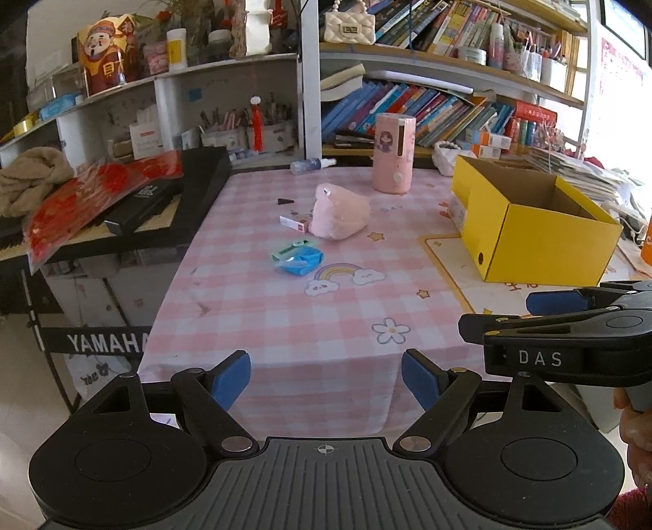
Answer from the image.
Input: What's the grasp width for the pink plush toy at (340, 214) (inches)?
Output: 3.3 in wide.
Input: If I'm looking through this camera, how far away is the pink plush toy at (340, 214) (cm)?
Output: 41.5 cm, roughly.
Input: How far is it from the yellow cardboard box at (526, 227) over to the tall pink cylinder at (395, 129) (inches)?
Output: Just about 12.9 in.
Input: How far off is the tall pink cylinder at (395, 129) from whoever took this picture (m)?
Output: I'd say 0.527 m.
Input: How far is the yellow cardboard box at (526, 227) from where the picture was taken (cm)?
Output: Approximately 31.9 cm.
